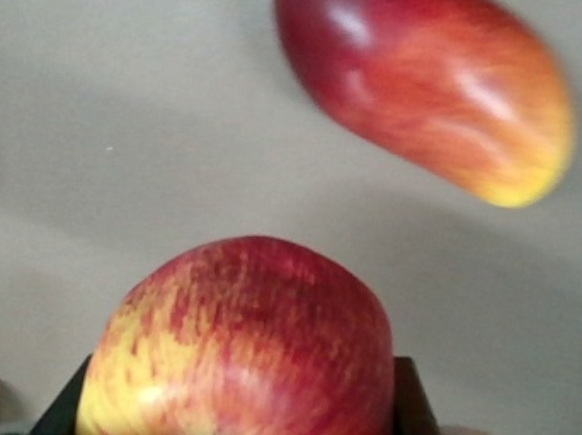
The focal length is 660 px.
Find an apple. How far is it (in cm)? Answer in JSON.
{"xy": [237, 410], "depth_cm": 11.5}
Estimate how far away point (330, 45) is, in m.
0.21
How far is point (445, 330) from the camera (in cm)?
28.5
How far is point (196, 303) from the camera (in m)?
0.13
